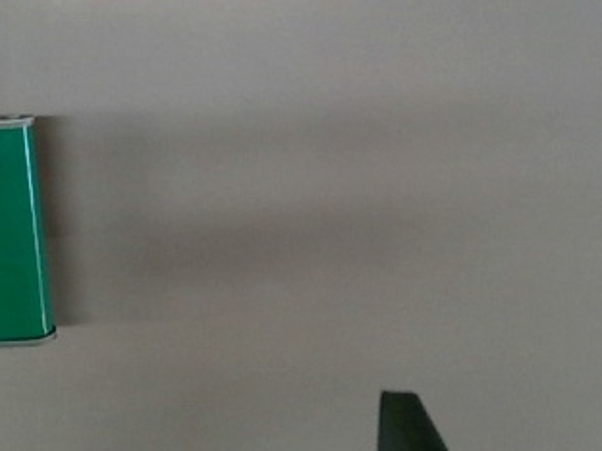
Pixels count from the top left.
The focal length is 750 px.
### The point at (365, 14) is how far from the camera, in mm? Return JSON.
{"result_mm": 538}

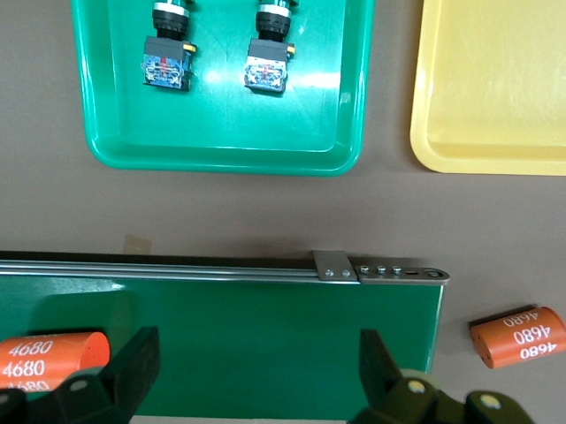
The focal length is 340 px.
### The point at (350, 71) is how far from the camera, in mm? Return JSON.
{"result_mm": 304}

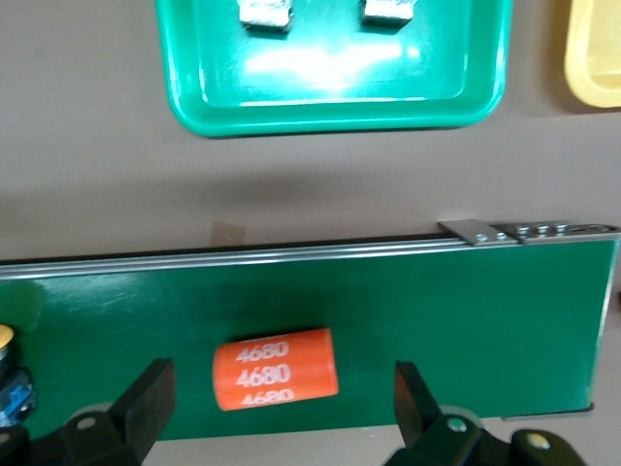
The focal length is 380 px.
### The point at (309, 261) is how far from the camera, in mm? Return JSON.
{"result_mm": 265}

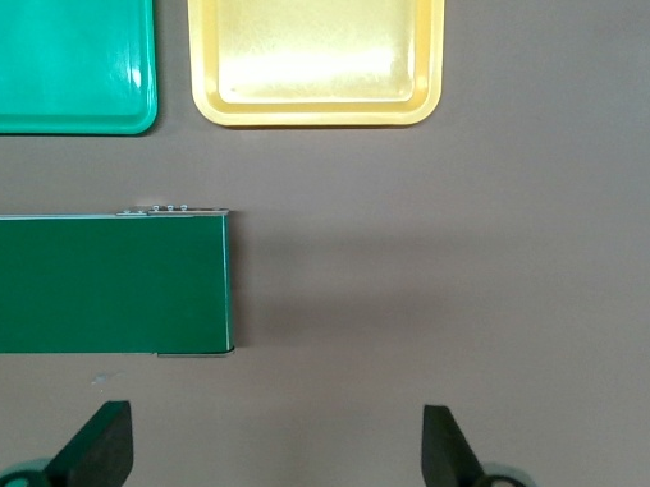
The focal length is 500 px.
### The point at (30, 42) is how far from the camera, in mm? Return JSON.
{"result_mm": 530}

